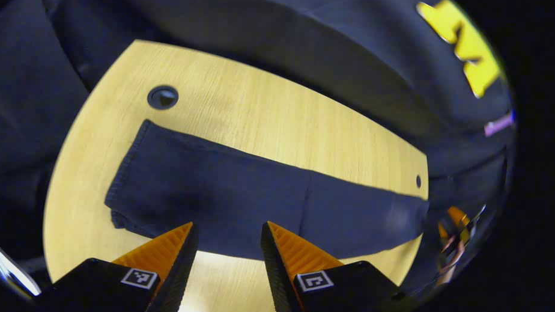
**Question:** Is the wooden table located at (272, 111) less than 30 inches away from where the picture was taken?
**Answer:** yes

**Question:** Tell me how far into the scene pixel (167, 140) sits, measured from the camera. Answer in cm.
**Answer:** 24.1 centimeters or so.

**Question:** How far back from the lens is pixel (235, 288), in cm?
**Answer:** It's 23.7 centimeters away.

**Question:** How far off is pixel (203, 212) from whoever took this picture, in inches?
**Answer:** Depth: 9.3 inches.

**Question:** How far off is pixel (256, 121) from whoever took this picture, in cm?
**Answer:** It's about 33.2 centimeters away.

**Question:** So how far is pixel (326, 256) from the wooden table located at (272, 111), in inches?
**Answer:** 12.1 inches

